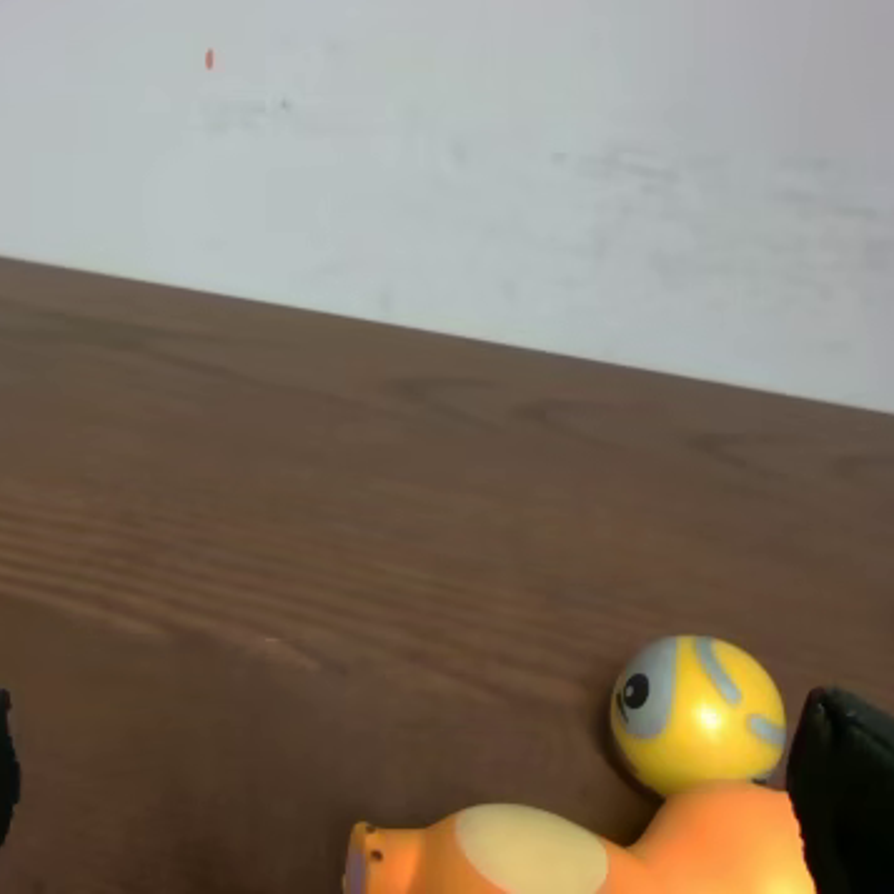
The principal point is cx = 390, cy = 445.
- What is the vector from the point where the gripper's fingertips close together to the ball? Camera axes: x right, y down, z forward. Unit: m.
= (0.100, 0.052, 0.168)
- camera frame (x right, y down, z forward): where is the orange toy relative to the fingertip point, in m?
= (0.088, 0.072, 0.118)
